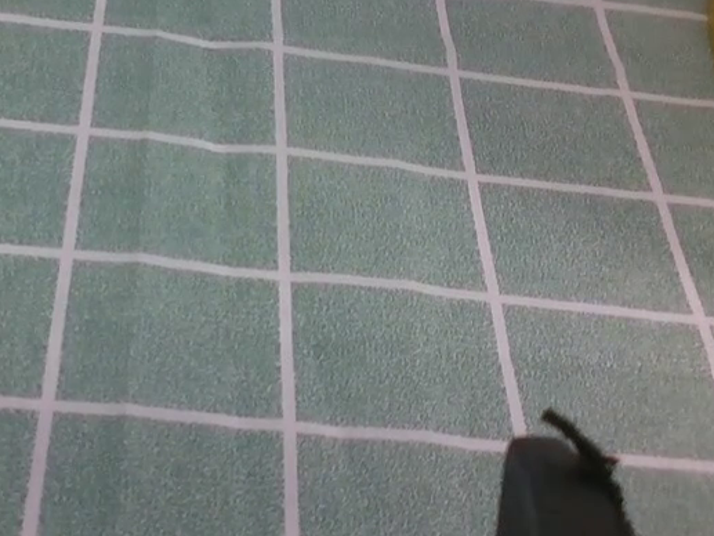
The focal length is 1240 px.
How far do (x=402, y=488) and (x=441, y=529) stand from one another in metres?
0.012

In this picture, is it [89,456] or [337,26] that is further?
[337,26]

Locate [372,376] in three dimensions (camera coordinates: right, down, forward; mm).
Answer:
(3, 25, 294)

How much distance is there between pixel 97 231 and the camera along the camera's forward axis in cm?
30.1

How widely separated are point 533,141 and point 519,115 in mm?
11

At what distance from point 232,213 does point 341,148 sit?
0.142ft

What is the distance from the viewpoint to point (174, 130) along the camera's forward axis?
13.07 inches

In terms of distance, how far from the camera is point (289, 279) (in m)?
0.307

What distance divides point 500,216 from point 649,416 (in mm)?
67

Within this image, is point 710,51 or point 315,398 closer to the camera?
point 315,398

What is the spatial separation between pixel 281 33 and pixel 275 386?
0.428 ft

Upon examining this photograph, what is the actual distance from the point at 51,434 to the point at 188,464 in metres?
0.030

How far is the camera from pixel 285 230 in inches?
12.50

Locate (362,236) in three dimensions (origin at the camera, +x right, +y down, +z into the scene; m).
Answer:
(0.001, -0.008, 0.324)

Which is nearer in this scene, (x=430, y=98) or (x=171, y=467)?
(x=171, y=467)

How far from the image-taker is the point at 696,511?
0.294 meters

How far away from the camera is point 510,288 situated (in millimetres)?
325

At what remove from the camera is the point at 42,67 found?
1.100 ft

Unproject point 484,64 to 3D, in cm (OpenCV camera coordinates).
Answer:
(3.9, -6.3, 38.7)

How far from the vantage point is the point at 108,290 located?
0.289 metres

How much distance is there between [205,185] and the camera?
0.321 m
